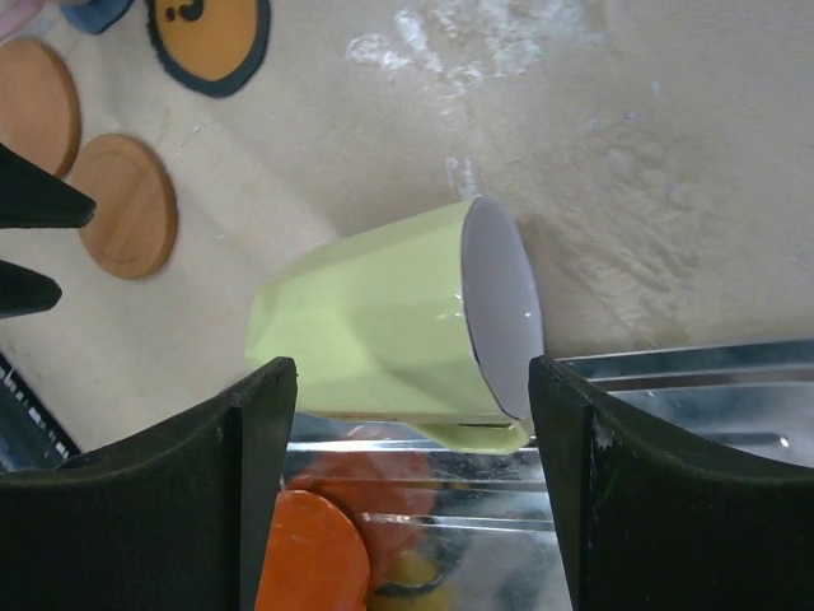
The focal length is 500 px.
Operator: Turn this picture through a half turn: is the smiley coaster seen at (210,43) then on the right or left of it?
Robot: right
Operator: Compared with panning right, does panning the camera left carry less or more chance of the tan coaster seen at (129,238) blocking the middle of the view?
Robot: more
